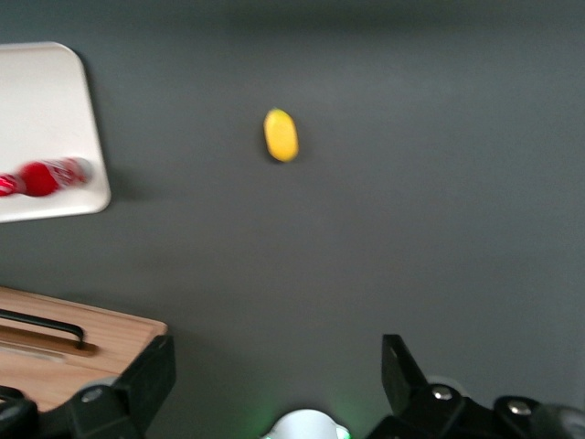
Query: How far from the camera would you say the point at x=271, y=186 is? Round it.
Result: It's 62 cm away.
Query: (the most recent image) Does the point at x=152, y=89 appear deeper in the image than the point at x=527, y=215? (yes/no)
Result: no
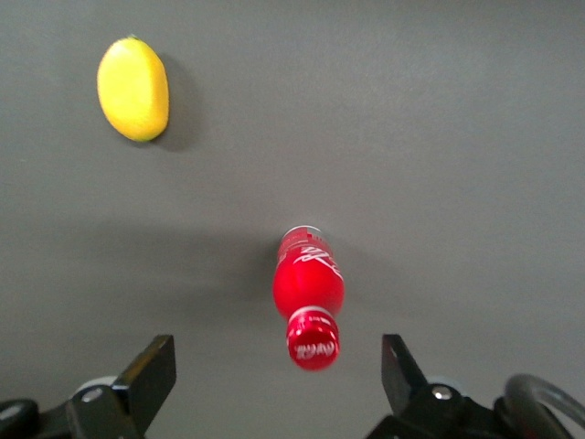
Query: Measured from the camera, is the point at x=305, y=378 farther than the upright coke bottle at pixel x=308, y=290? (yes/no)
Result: yes
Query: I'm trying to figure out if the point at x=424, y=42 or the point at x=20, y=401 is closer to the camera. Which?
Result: Going with the point at x=20, y=401.
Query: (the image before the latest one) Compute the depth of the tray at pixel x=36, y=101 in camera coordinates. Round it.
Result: Roughly 55 cm.
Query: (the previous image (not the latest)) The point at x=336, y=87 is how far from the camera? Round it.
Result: 60 cm, roughly.
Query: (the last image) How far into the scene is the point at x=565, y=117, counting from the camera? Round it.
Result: 33 cm.
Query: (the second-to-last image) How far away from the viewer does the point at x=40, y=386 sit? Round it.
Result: The depth is 45 cm.
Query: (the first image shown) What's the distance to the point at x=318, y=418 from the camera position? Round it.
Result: That's 72 cm.
